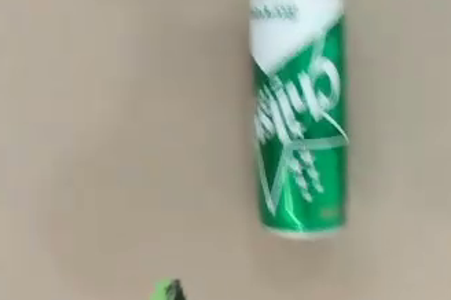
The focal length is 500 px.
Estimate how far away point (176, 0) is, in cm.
28.0
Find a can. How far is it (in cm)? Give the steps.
Pixel: (299, 109)
Edge pixels: (254, 108), (346, 104)
Apparent size = sqrt((346 - 254)^2 + (108 - 104)^2) = 92 px
Physical size ≈ 4.9 cm
Depth = focal length * physical size / apparent size = 500 * 4.9 / 92 = 26.6 cm
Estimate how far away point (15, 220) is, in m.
0.275
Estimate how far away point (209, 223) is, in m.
0.302
